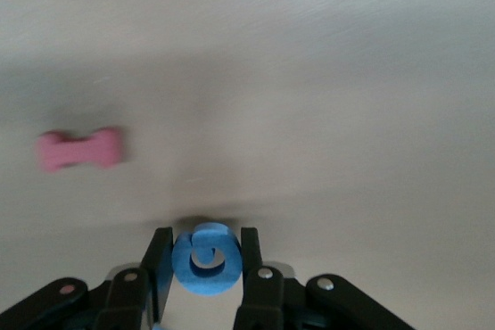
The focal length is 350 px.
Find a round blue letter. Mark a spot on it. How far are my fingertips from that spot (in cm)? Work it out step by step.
Where the fingertips would meet: at (205, 246), depth ≈ 16.4 cm
Round blue letter: at (203, 260), depth ≈ 14.9 cm
Ahead = object depth - fingertip depth = 14.9 - 16.4 = -1.5 cm
Right of the fingertips ≈ 0.0 cm
Down from the fingertips ≈ 0.1 cm
Straight-line distance = √(ahead² + right² + down²) = √((-1.5)² + 0.0² + 0.1²) = 1.5 cm
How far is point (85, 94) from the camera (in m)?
0.149
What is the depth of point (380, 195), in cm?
17.1
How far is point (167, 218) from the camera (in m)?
0.165
